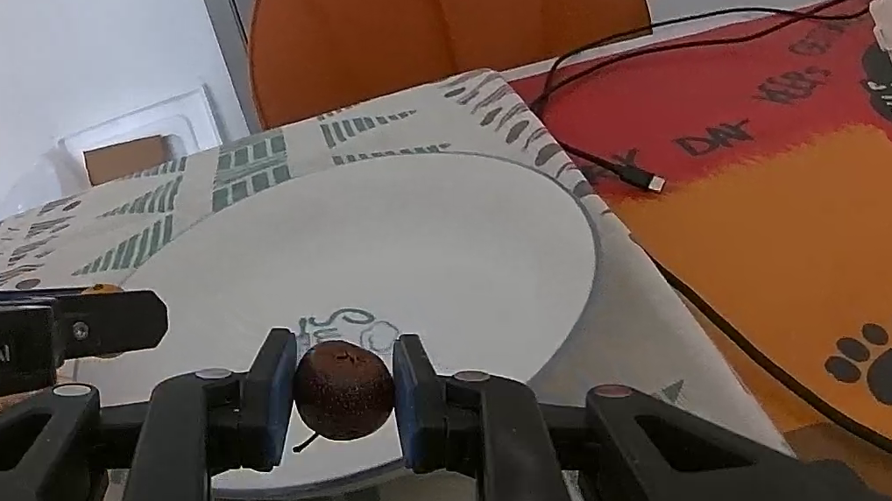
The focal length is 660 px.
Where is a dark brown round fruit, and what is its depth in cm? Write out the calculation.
Pixel: (342, 391)
Endpoints: (340, 340), (347, 440)
Span in pixels = sqrt((347 - 340)^2 + (440 - 340)^2) = 100 px
Real span ≈ 1.9 cm
Depth = focal length * real span / span in pixels = 660 * 1.9 / 100 = 12.5 cm
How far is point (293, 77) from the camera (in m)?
0.719
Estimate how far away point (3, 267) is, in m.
0.452
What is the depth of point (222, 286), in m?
0.303
